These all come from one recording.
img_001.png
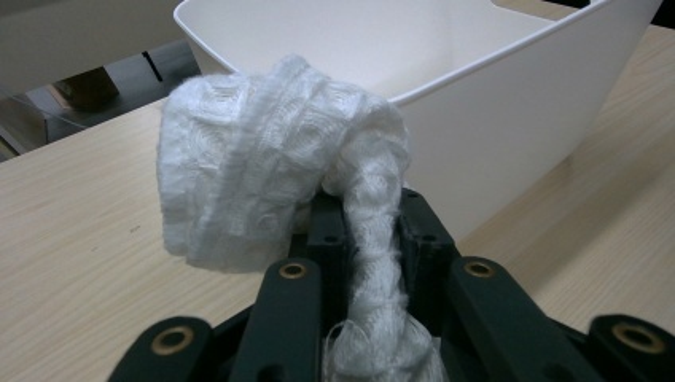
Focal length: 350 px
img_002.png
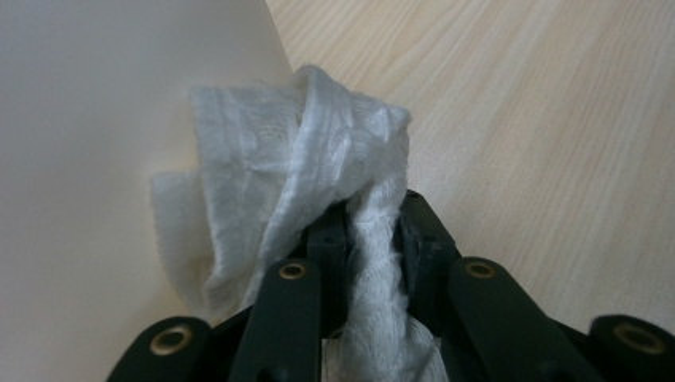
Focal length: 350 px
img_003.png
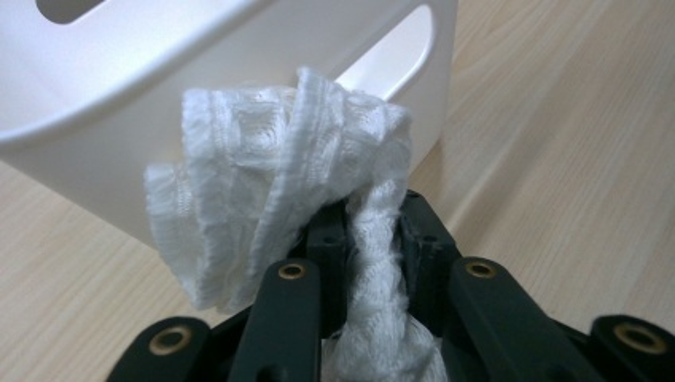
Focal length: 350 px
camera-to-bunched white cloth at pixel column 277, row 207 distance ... 8 centimeters
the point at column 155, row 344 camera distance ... 6 centimeters
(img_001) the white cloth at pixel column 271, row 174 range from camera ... 8 centimeters
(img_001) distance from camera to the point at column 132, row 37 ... 141 centimeters
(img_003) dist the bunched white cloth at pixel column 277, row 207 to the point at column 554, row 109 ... 21 centimeters
